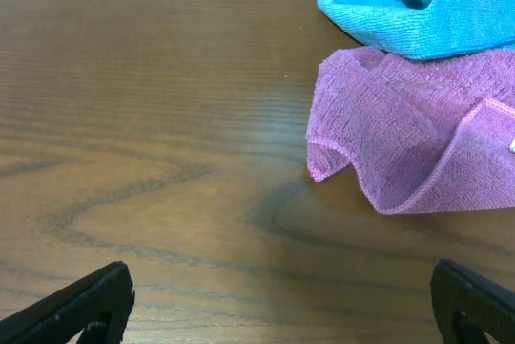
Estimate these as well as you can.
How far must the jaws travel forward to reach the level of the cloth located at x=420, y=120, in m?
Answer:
0.140 m
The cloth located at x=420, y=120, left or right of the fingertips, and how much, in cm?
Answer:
Right by 10.0 cm
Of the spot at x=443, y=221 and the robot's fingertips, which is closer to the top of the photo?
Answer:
The spot at x=443, y=221
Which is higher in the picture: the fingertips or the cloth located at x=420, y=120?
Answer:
The cloth located at x=420, y=120
